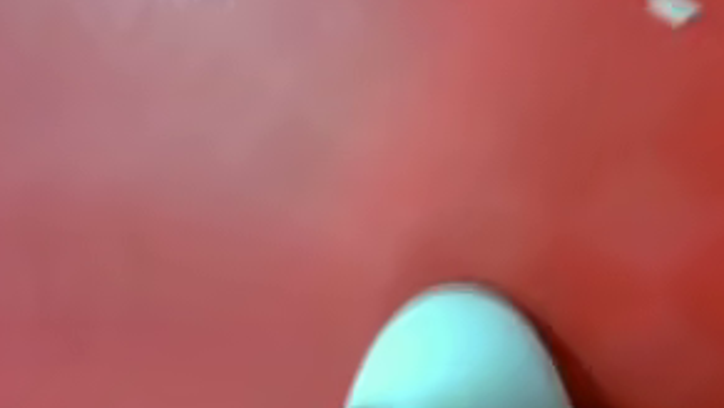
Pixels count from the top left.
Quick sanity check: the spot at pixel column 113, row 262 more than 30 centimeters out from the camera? Nope.
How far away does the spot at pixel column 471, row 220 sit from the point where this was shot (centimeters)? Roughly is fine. Looks like 10 centimeters.
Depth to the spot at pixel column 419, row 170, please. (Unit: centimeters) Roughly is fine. The spot at pixel column 419, row 170 sits about 10 centimeters away.
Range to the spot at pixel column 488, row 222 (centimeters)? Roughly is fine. Roughly 10 centimeters from the viewpoint.
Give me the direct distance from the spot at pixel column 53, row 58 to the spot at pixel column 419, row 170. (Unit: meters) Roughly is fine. The distance is about 0.06 meters.
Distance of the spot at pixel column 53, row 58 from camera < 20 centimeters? Yep.
